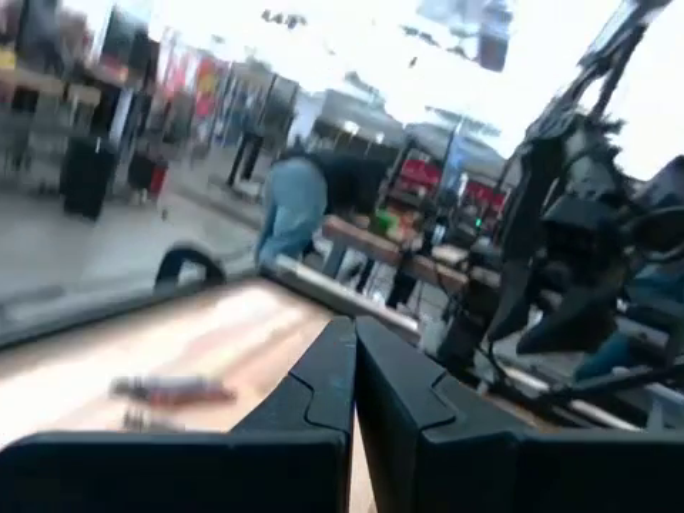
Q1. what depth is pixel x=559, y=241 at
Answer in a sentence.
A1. From where the picture was taken, pixel x=559, y=241 is about 41.5 centimetres away.

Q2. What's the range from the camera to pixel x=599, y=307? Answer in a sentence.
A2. Relative to the camera, pixel x=599, y=307 sits at a depth of 37.7 centimetres.

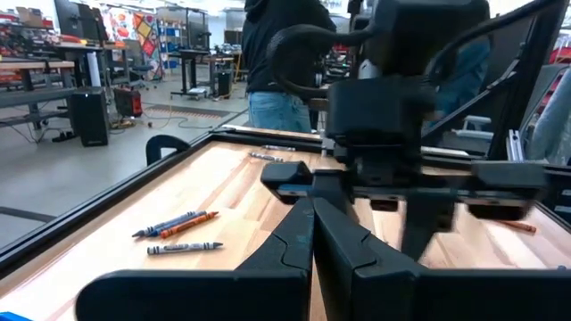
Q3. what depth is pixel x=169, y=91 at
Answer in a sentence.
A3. From where the picture was taken, pixel x=169, y=91 is about 538.9 centimetres away.

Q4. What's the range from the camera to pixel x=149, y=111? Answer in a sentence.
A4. Relative to the camera, pixel x=149, y=111 sits at a depth of 492.4 centimetres.

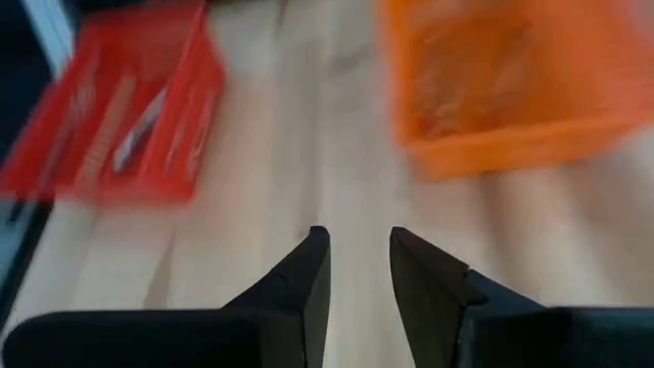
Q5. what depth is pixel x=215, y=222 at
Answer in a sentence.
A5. From where the picture was taken, pixel x=215, y=222 is about 22.1 centimetres away.

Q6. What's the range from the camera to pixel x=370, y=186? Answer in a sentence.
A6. Relative to the camera, pixel x=370, y=186 sits at a depth of 20.2 centimetres.

